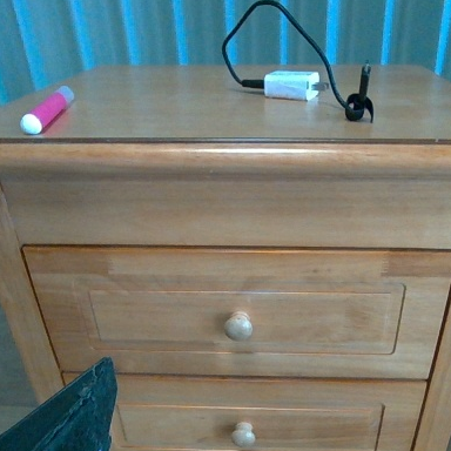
**Question:** How far is the marker beyond where the jaws currently end, along the gripper axis?
**Answer:** 13 in

**Question:** whats the distance gripper tips -> the drawer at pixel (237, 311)
**Answer:** 13 in

**Question:** Based on this wrist cam shot, is the marker left of where the TCP is now? (Y/N)
**Answer:** Y

